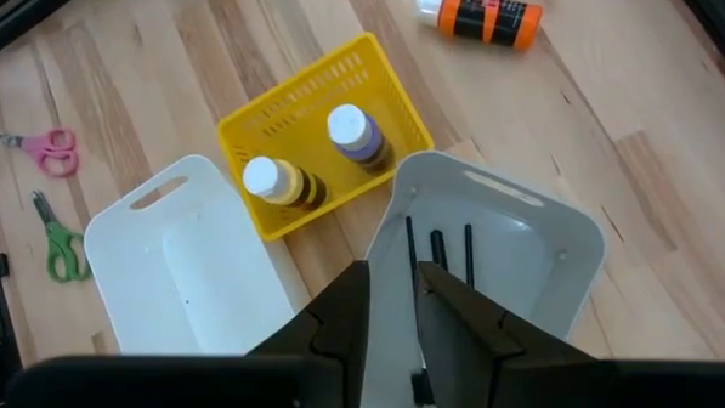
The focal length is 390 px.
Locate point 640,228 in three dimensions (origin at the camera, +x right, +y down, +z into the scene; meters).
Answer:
(0.214, 0.019, 0.304)

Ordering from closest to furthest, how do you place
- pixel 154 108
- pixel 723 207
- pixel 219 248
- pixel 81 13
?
pixel 723 207 < pixel 219 248 < pixel 154 108 < pixel 81 13

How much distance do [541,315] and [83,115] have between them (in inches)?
20.11

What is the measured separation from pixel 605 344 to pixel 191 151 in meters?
0.411

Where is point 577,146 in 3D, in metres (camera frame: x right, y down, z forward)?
(0.174, -0.047, 0.321)

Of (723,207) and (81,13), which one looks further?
(81,13)

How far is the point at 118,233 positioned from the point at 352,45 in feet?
0.853

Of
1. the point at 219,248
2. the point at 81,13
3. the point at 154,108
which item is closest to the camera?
the point at 219,248

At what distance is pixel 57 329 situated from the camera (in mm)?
420

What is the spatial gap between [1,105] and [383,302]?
0.523 m

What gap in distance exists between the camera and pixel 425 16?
0.339 m

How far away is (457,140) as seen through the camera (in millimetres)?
344

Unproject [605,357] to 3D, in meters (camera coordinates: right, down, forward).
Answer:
(0.185, 0.117, 0.300)

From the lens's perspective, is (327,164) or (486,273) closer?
(486,273)

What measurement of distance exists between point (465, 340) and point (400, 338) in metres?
0.280

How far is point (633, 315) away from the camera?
299 millimetres

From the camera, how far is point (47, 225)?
0.432 metres

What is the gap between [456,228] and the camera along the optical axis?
33.2 centimetres

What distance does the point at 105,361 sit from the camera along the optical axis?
35 millimetres

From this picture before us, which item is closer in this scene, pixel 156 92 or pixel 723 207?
pixel 723 207

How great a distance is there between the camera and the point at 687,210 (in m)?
0.298

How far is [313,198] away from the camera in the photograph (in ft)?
1.078

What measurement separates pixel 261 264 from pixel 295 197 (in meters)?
0.105
